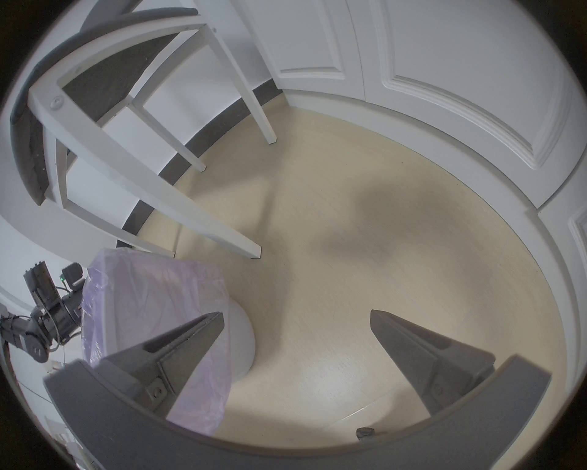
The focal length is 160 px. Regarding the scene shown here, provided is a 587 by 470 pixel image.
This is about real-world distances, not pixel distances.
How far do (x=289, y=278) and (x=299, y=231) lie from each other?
9.1cm

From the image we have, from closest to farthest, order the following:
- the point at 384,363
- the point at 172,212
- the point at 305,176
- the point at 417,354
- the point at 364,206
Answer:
the point at 417,354
the point at 172,212
the point at 384,363
the point at 364,206
the point at 305,176

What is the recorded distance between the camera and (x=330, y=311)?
23.3 centimetres

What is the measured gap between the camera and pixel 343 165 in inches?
12.86

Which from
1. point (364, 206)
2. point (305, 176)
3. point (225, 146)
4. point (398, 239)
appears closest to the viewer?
point (398, 239)

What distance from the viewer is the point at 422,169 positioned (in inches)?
10.07

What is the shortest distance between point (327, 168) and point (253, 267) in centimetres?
26.9

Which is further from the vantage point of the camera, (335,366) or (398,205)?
(398,205)

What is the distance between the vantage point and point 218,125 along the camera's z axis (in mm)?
588

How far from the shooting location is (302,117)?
18.26 inches

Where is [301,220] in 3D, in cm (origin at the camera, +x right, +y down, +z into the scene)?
(1.6, -3.1, 31.2)

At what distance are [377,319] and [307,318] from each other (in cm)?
18.3

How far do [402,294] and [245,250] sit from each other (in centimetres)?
26.7

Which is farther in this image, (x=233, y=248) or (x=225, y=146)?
(x=225, y=146)

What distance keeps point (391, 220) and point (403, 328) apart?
234 mm

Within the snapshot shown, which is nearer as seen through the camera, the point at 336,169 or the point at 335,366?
the point at 335,366

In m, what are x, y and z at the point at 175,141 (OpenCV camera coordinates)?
(-0.410, -0.330, 0.422)

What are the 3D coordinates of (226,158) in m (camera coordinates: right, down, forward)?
(-0.247, -0.286, 0.524)

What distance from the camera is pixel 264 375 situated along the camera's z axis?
0.731 ft

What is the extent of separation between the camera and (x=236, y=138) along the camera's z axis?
0.561 meters

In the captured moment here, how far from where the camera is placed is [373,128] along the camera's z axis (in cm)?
33.1

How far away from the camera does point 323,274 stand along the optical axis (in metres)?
0.259

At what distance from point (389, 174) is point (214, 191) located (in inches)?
19.02
